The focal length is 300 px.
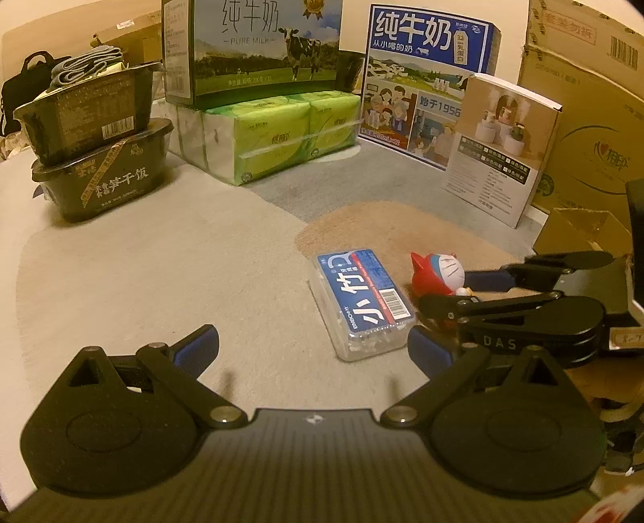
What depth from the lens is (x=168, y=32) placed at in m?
0.298

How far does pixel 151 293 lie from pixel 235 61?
0.304 m

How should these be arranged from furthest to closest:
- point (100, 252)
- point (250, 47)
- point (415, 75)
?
point (415, 75), point (250, 47), point (100, 252)

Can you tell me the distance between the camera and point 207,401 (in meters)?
0.064

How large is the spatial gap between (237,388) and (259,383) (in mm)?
15

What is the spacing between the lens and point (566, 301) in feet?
0.399

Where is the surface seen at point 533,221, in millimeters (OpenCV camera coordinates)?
(342, -52, 375)

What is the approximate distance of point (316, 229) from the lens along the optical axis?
310 mm

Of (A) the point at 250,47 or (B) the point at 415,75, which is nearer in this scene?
(A) the point at 250,47

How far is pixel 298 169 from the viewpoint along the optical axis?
416 mm

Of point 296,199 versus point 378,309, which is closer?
point 378,309

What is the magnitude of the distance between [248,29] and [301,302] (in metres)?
0.349

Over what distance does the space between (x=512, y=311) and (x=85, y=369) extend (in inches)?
7.86

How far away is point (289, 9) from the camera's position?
0.323 meters

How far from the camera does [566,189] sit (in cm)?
36.0

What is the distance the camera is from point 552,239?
278mm

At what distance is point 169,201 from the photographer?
1.105ft

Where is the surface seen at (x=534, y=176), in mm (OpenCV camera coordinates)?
(281, -100, 298)

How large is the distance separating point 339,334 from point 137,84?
0.343m

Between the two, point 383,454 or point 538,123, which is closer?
point 383,454

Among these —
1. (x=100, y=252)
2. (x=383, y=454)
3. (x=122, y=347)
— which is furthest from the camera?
(x=100, y=252)

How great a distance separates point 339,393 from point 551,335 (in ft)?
0.423

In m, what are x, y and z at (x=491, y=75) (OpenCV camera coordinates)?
(0.285, -0.290, 0.357)
